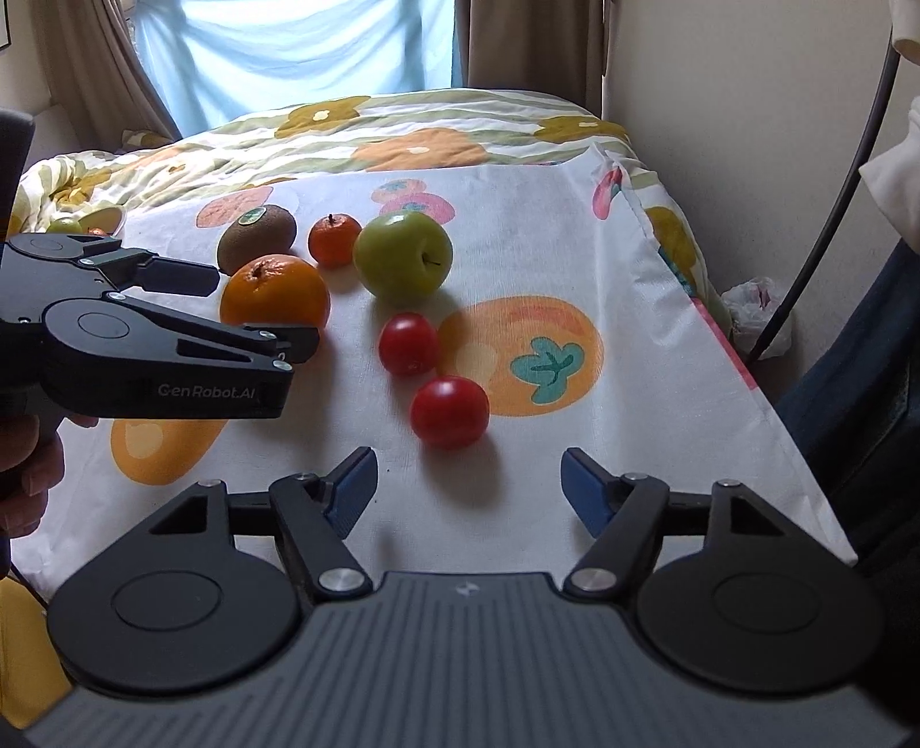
Operator: Scanning the photo bottom row first and moving up, which gets encountered later, the green fruit @ [403, 253] or the red tomato @ [448, 413]?
Robot: The green fruit
Operator: If the photo is revealed on screen with an upward wipe, which of the red tomato @ [448, 413] or the green fruit @ [403, 253] shows up first?
Robot: The red tomato
